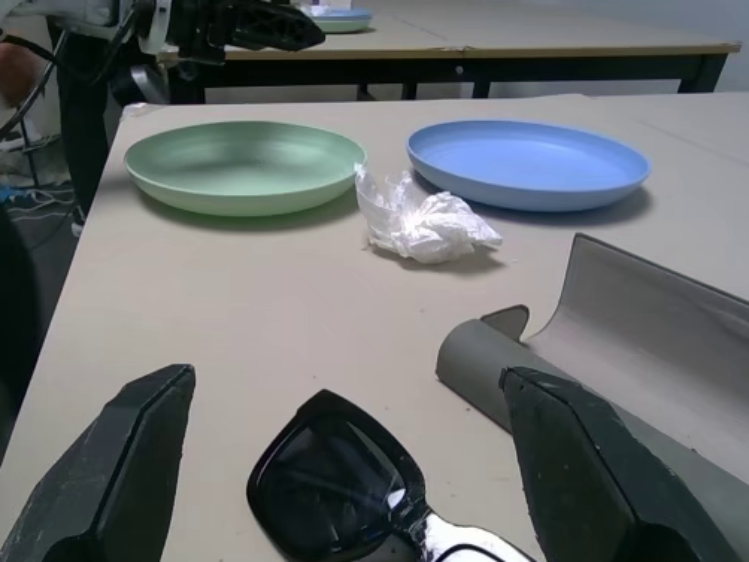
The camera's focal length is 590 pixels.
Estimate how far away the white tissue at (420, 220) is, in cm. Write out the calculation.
Actual size ≈ 8.0 cm
Edge pixels: (357, 195), (483, 245)
Size in the image = √((483 - 357)² + (245 - 195)²) = 136 px
Depth = focal length × actual size / size in the image = 590 × 8.0 / 136 = 34.7 cm
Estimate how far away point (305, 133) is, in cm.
52.8
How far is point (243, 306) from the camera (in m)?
0.311
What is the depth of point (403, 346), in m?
0.284
